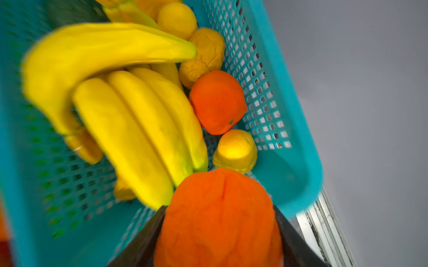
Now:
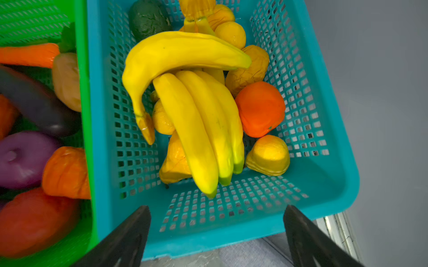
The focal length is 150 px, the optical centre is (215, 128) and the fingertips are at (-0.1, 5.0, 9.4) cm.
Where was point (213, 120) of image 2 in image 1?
[154, 129]
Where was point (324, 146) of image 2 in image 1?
[286, 138]
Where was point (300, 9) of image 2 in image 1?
out of view
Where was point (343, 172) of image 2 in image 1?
[305, 166]
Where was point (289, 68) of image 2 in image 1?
[244, 51]
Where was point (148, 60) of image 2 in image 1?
[54, 67]
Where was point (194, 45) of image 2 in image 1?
[112, 40]
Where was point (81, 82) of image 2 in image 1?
out of view
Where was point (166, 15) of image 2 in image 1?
[93, 3]
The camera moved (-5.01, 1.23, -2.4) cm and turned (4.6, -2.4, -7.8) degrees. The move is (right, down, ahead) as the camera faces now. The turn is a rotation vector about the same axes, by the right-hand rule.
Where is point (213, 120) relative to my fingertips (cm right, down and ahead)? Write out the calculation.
Same point in image 1: (154, 129)
Lens distortion: small
With the camera's turn undone = (154, 129) rotated by (-4.6, 2.4, 7.8) degrees = (161, 133)
Disparity in x = 161 - 213 = -52 px
Pixels from centre = 161 - 215 = -54 px
Depth = (focal length * move right - pixels from centre * move ahead) / disparity = (150 * (-5.01) - (-54) * (-2.4)) / (-52) = (-751.5 - 129.6) / (-52) = -881.1 / (-52) = 16.9 cm
Right of the camera = (x - centre x) * depth / focal length = (213 - 215) * 16.9 / 150 = -0.2 cm
Down from the camera = (y - centre y) * depth / focal length = (120 - 128) * 16.9 / 150 = -0.9 cm
From the fingertips = (right, down, depth) - fingertips = (-0.2, -0.9, 16.9) - (-0.1, 5.0, 9.4) = (-0.1, -5.9, 7.5) cm
Between the fingers? no
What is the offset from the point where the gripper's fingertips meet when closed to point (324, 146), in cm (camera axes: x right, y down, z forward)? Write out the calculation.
Same point in image 1: (286, 138)
Lens distortion: small
With the camera's turn undone = (286, 138) rotated by (-4.6, 2.4, 7.8) degrees = (292, 161)
Disparity in x = 292 - 324 = -32 px
Pixels from centre = 292 - 215 = 77 px
Depth = (focal length * move right - pixels from centre * move ahead) / disparity = (150 * (-5.01) - 77 * (-2.4)) / (-32) = (-751.5 - (-184.8)) / (-32) = -566.7 / (-32) = 17.7 cm
Right of the camera = (x - centre x) * depth / focal length = (324 - 215) * 17.7 / 150 = 12.9 cm
Down from the camera = (y - centre y) * depth / focal length = (146 - 128) * 17.7 / 150 = 2.1 cm
From the fingertips = (right, down, depth) - fingertips = (12.9, 2.1, 17.7) - (-0.1, 5.0, 9.4) = (13.0, -2.9, 8.3) cm
Between the fingers? no
